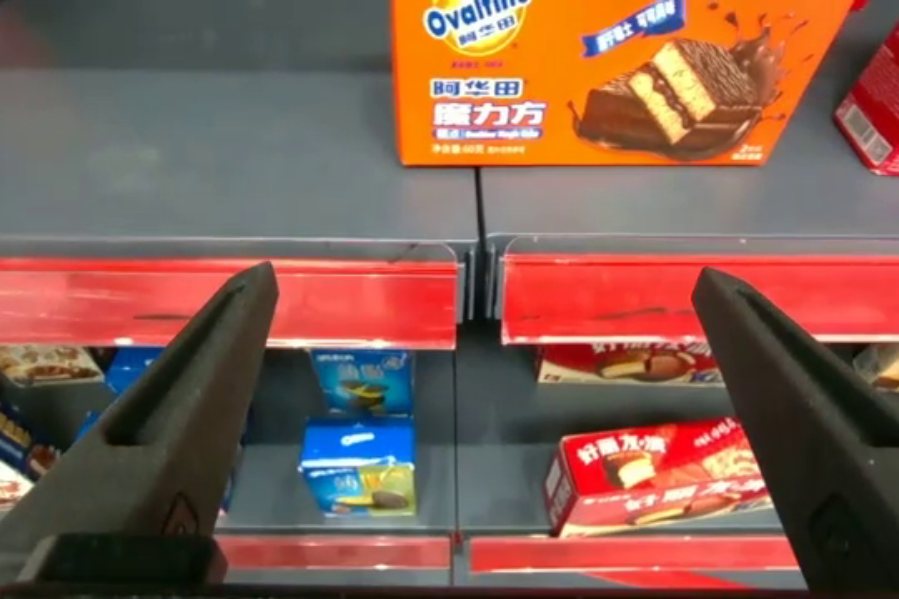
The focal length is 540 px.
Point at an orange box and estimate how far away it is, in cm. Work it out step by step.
Position in the image: (640, 82)
Edge pixels: (397, 82), (808, 82)
Apparent size = 808 - 397 = 411 px
True size ≈ 17.6 cm
Distance from the camera = focal length · true size / apparent size = 540 · 17.6 / 411 = 23.1 cm
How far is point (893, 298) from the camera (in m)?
0.237
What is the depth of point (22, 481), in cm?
54.0
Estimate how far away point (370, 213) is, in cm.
24.5
